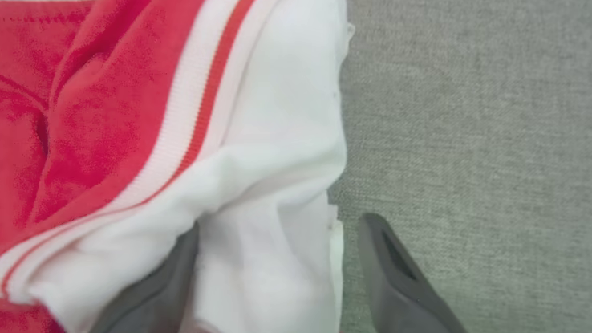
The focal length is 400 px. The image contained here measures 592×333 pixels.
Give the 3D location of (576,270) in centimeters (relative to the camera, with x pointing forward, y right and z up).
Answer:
(13.5, 9.1, -3.4)

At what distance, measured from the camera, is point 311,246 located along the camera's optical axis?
0.304ft

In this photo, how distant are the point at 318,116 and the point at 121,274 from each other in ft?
0.176

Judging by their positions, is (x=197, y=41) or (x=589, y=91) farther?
(x=589, y=91)

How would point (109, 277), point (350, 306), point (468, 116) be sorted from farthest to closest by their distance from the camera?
point (468, 116) → point (350, 306) → point (109, 277)

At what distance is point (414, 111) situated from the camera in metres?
0.148

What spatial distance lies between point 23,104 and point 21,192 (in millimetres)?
25

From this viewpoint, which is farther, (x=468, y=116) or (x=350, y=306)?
(x=468, y=116)

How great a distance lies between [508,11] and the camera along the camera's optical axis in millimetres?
165

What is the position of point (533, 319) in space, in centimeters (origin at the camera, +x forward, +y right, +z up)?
(13.1, 7.5, -4.8)

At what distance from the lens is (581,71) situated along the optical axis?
0.157 m

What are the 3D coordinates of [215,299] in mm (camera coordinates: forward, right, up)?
(89, -18, -30)

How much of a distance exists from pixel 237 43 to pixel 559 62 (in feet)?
0.444

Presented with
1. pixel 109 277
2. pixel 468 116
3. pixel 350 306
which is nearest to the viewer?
pixel 109 277

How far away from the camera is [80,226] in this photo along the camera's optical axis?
0.257 ft

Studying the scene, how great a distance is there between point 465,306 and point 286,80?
9.4 centimetres

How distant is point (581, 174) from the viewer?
0.144 meters

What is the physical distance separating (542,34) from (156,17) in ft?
0.494

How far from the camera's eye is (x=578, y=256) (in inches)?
5.36

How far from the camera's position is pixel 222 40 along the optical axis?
3.40 inches

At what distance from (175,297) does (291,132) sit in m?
0.043

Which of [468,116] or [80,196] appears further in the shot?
[468,116]

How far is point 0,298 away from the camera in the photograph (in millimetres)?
77
